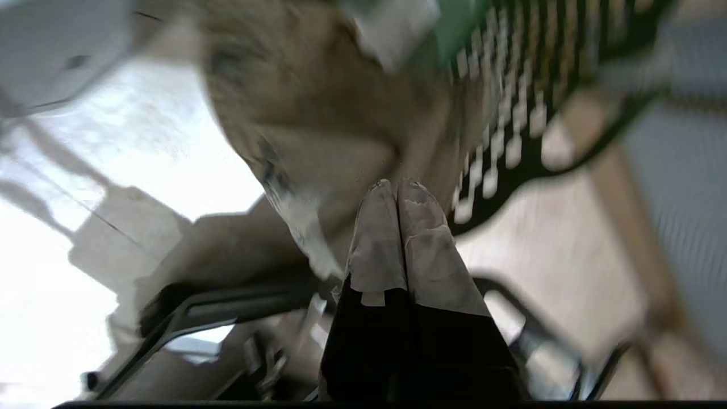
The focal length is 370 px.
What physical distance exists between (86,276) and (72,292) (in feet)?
0.131

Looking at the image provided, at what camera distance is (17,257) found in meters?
0.589

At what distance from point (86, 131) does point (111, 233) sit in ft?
0.546

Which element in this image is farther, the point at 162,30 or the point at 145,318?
the point at 145,318

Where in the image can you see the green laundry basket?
(511, 85)

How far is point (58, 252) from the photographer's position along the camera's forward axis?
60.0 cm

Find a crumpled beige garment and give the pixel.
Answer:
(318, 114)

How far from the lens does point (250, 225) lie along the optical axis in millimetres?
654

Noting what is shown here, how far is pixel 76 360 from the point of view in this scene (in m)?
0.675

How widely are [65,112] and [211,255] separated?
0.301m

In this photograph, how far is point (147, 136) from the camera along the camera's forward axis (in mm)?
568

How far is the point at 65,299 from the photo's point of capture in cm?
63.1

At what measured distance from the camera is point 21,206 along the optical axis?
0.563 m

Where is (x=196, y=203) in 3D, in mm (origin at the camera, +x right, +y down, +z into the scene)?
(-282, -3, 620)

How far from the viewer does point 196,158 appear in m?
0.595

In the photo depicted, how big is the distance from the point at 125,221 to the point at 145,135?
0.493 ft

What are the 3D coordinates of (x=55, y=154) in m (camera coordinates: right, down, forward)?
(-0.461, -0.076, 0.548)

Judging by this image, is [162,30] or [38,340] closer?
[162,30]
